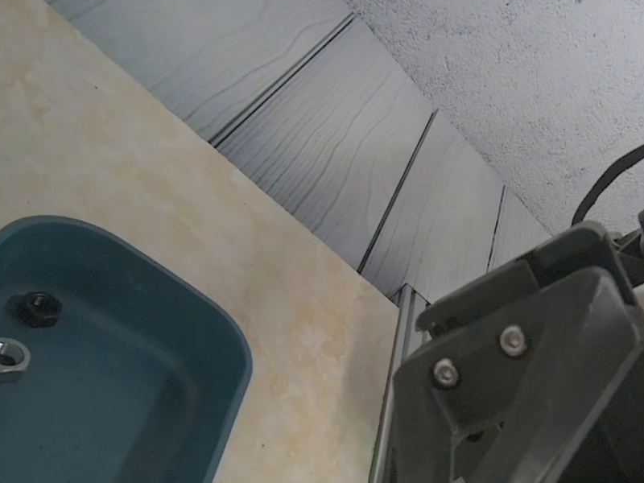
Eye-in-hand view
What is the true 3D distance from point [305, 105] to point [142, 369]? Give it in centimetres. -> 39.8
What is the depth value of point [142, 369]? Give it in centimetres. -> 46.1
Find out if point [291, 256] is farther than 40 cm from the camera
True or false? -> True.
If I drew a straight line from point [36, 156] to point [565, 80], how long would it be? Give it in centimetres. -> 57.3
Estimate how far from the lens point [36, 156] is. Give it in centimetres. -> 54.3
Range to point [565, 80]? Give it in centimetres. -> 69.5
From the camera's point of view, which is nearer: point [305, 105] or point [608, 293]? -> point [608, 293]
